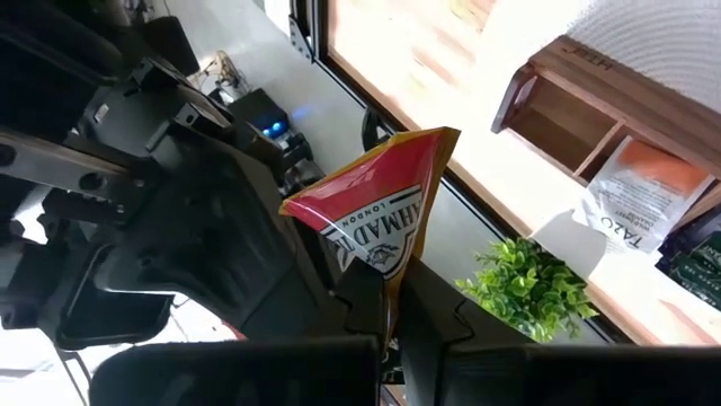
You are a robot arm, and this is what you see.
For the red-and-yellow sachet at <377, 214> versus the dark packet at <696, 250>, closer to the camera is the red-and-yellow sachet.
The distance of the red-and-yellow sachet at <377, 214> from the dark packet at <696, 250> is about 11.9 inches.
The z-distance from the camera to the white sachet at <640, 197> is 11.4 inches.
